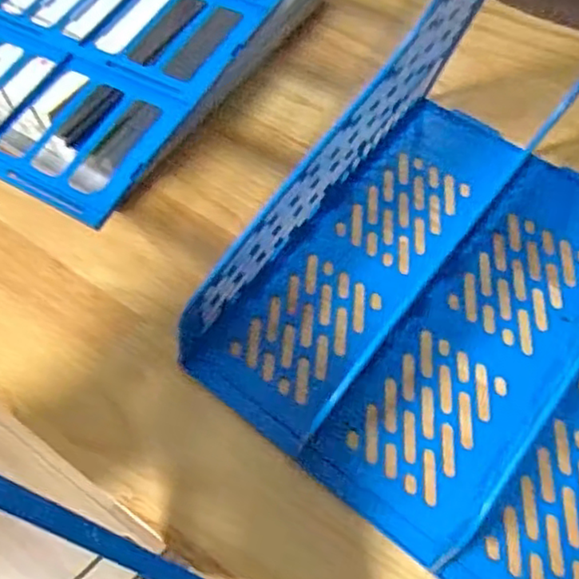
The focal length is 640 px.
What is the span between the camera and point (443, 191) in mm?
428

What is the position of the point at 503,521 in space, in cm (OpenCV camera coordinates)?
(10.4, 11.3, 34.2)

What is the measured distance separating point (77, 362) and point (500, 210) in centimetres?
28.0

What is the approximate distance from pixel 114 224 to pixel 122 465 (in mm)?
152

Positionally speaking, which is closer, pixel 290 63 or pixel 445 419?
pixel 445 419

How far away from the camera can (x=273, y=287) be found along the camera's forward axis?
15.29 inches

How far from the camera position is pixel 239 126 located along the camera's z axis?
1.453 feet

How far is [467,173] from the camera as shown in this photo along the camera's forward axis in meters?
0.43

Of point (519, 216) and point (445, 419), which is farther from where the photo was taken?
point (519, 216)

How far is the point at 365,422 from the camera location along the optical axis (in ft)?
1.18

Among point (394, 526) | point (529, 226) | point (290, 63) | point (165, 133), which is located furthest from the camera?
point (290, 63)

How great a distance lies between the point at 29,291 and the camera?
1.249ft

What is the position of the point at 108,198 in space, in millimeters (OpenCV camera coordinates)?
(-84, -42, 283)

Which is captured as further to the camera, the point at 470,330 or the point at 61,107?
the point at 470,330

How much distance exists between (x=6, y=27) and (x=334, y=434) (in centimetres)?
28.9

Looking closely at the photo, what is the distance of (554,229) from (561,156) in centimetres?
6.0

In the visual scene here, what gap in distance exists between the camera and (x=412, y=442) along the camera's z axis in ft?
1.17

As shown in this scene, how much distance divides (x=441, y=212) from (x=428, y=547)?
0.20 m

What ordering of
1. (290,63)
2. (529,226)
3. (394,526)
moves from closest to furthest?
(394,526) → (529,226) → (290,63)

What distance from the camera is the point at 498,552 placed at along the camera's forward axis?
0.34m

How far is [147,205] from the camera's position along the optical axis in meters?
0.41

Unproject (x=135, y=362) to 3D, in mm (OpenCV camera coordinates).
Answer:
(-90, 42, 367)

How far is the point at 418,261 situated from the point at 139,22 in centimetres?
21.8
